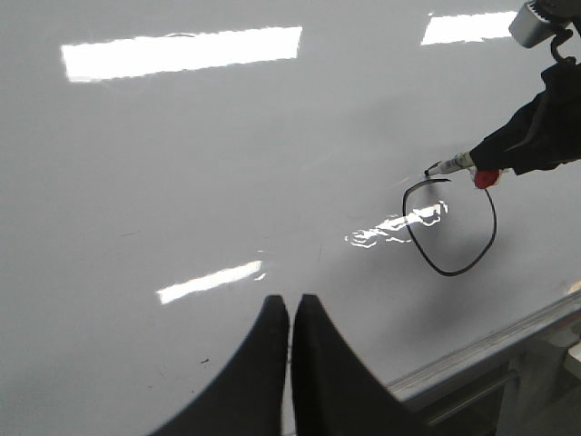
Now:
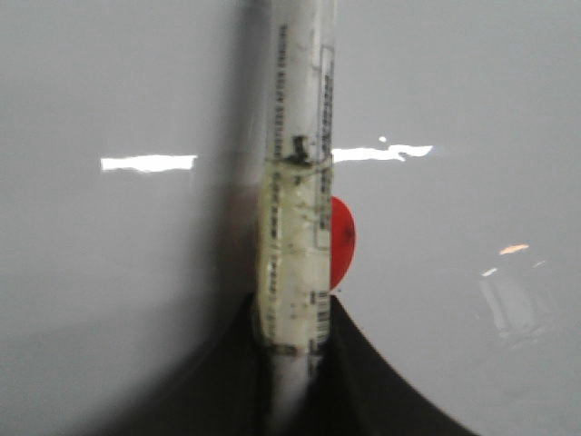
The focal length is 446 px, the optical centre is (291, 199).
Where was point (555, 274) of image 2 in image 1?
[353, 169]
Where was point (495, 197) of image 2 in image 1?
[307, 141]
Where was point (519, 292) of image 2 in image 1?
[335, 177]
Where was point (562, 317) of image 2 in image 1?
[366, 187]
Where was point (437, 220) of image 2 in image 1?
[282, 152]
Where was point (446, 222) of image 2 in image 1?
[287, 153]
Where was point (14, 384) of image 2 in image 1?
[150, 207]
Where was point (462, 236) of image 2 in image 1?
[296, 157]
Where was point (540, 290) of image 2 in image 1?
[347, 176]
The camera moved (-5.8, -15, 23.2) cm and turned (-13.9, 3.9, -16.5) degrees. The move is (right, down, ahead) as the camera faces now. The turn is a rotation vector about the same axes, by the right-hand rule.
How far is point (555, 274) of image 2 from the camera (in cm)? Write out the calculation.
In image 1: (353, 169)
Lens distortion: small
Corrected for the turn = (353, 169) rotated by (13.9, -3.9, 16.5) degrees = (347, 74)
Parallax in x = 347 - 555 = -208 px
Pixels from centre = 347 - 291 = 56 px
Depth = (focal length · move right - pixels from centre · move ahead) / parallax = (446 · (-5.8) - 56 · 23.2) / (-208) = (-2586.8 - 1299.2) / (-208) = -3886 / (-208) = 18.7 cm
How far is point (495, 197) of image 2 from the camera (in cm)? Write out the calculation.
In image 1: (307, 141)
Lens distortion: small
Corrected for the turn = (307, 141) rotated by (13.9, -3.9, 16.5) degrees = (310, 30)
Parallax in x = 310 - 495 = -185 px
Pixels from centre = 310 - 291 = 19 px
Depth = (focal length · move right - pixels from centre · move ahead) / parallax = (446 · (-5.8) - 19 · 23.2) / (-185) = (-2586.8 - 440.8) / (-185) = -3027.6 / (-185) = 16.4 cm
